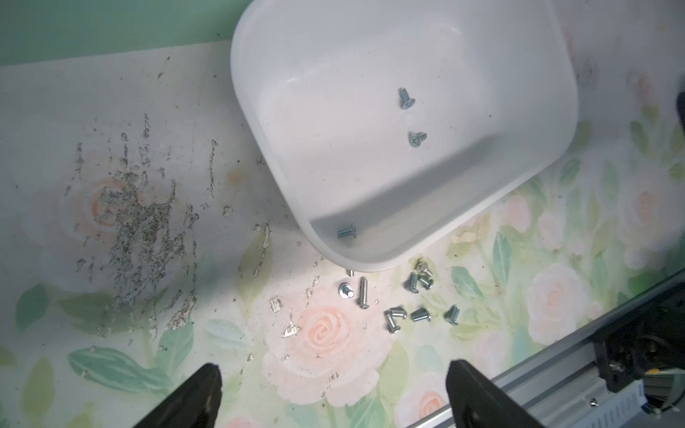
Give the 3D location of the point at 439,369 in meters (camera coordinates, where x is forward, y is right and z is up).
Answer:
(0.237, 0.103, -0.132)

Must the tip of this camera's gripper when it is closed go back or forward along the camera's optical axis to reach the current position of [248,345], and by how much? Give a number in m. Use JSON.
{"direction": "forward", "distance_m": 0.093}

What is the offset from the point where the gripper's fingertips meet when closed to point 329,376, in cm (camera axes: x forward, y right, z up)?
(11.1, -0.6, -7.0)

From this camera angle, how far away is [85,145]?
0.160 m

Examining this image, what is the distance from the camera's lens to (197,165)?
0.584 feet

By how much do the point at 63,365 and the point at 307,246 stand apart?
0.176 meters

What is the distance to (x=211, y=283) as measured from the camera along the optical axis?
0.182 metres

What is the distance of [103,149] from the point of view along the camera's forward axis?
16.2 cm

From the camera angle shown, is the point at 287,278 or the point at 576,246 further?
the point at 576,246

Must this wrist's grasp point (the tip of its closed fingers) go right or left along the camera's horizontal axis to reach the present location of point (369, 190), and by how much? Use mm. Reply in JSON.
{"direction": "right", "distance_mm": 29}

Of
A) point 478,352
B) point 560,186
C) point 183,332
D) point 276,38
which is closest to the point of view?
point 276,38

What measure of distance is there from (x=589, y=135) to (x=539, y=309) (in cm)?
20.8

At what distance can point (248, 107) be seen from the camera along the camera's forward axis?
0.414 ft

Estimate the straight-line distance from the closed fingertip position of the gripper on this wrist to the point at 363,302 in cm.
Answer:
11.8

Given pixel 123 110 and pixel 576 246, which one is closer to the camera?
pixel 123 110

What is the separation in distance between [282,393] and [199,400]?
137mm

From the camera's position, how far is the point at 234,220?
0.185 meters

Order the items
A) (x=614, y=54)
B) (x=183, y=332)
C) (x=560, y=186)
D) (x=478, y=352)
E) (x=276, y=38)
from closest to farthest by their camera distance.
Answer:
1. (x=276, y=38)
2. (x=183, y=332)
3. (x=478, y=352)
4. (x=560, y=186)
5. (x=614, y=54)

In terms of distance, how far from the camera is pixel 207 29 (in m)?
0.168

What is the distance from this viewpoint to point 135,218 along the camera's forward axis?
0.551 feet

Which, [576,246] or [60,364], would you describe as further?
[576,246]

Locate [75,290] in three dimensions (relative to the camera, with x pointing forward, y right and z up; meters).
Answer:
(0.159, -0.173, -0.039)

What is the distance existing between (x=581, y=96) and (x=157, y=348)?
49.5cm

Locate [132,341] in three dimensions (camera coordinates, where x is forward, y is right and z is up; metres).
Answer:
(0.168, -0.143, -0.075)

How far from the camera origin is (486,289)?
0.824 ft

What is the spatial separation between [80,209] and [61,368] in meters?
0.099

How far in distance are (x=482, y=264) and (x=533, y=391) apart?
6.19 inches
